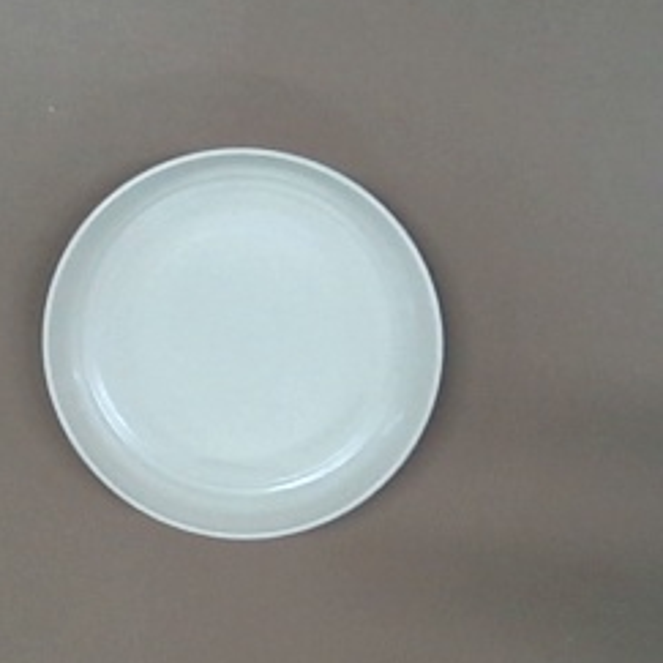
Camera distance of the plate @ (241, 312)?
(A) 98.3 centimeters
(B) 54.1 centimeters
(C) 29.7 centimeters
Answer: B
Does the plate @ (241, 312) have a width larger than 50 centimeters?
(A) Yes
(B) No
Answer: B
